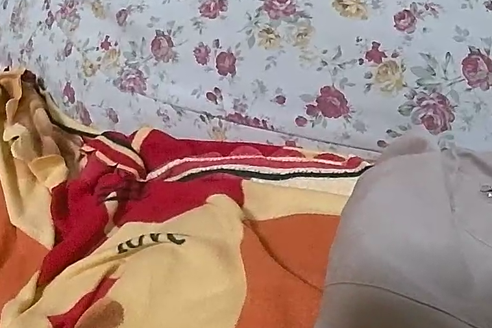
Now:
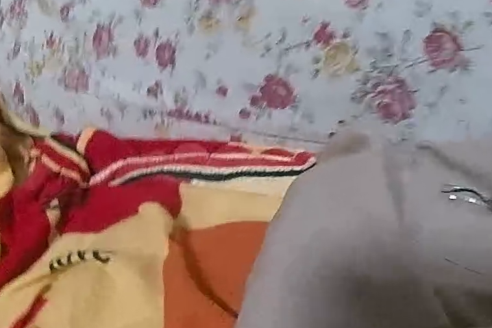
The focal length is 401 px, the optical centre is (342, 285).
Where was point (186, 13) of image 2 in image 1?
[247, 26]
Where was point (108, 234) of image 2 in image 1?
[174, 221]
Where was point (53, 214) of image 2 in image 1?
[111, 205]
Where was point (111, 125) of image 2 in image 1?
[168, 126]
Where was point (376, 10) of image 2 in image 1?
[421, 33]
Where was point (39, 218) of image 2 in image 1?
[96, 208]
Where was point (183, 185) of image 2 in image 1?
[245, 182]
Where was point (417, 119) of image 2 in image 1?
[456, 131]
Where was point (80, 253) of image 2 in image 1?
[153, 235]
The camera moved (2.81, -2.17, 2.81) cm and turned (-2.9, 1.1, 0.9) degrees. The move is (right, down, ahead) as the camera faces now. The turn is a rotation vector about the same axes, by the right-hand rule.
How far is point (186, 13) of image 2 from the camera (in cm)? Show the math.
Match in image 1: (247, 26)
Lens distortion: too large to triangulate
Depth ≈ 22.6 cm
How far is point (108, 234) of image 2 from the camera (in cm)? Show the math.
Match in image 1: (174, 221)
Lens distortion: too large to triangulate
Depth ≈ 21.8 cm
